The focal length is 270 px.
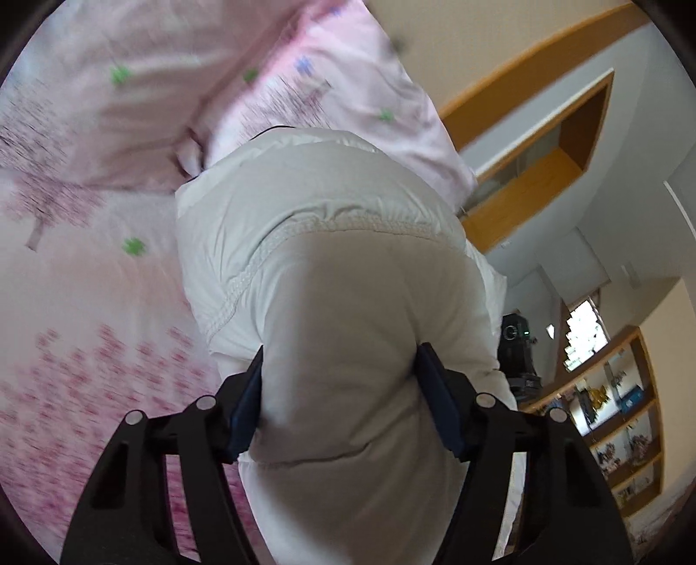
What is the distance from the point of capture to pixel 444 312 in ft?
0.384

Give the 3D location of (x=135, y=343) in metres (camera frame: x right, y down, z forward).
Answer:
(-0.164, 0.047, 0.153)

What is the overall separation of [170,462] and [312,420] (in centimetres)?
13.8

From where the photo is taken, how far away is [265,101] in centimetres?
25.8

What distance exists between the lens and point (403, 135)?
34.9 cm

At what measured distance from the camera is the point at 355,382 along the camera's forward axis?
90 millimetres

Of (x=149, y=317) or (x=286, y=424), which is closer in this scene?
(x=286, y=424)

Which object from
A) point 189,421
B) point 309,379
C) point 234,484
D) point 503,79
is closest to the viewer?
point 189,421

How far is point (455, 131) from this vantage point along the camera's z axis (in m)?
0.556

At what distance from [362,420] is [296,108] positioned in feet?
1.085

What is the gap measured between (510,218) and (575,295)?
2.660m

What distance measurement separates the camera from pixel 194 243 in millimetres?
138

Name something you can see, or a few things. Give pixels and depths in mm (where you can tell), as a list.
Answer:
- pale grey-white padded jacket [313, 226]
- pink floral cover [87, 283]
- pink pillow [348, 100]: 286 mm
- wooden wall niche [544, 174]: 1476 mm

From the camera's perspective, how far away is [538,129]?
2.150ft

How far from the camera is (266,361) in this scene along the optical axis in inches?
3.65

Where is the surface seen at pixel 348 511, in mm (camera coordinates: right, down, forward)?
(1, 78, 66)

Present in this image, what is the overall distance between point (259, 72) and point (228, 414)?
363mm

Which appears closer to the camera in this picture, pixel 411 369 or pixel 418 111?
pixel 411 369
